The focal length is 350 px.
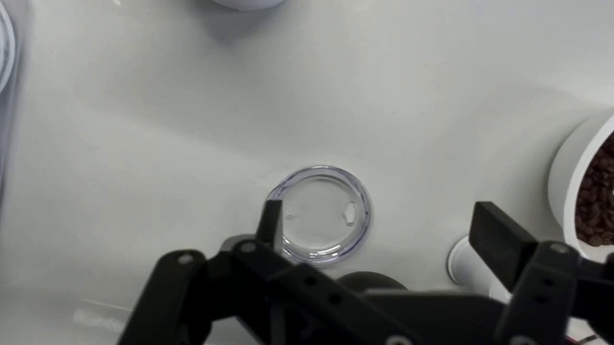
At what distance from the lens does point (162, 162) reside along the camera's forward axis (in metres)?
0.243

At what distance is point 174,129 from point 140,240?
88 millimetres

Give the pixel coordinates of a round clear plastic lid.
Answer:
(318, 214)

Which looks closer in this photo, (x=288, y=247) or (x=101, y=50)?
(x=101, y=50)

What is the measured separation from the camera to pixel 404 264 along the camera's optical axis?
287mm

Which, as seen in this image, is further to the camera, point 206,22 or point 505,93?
point 505,93

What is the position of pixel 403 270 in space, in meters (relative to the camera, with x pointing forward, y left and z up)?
(0.289, -0.077, -0.079)

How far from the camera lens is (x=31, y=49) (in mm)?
216

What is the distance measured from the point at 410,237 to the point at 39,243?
0.275 m

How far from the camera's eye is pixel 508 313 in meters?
0.077

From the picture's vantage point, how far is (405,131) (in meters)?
0.256

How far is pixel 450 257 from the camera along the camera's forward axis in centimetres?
28.7

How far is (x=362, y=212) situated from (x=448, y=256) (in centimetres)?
8.5

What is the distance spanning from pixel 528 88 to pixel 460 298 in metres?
0.224

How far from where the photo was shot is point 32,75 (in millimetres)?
220

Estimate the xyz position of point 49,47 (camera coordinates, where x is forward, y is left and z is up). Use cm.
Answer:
(21.7, 16.0, 7.8)

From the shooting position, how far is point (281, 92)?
0.238m

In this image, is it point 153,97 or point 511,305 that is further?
point 153,97
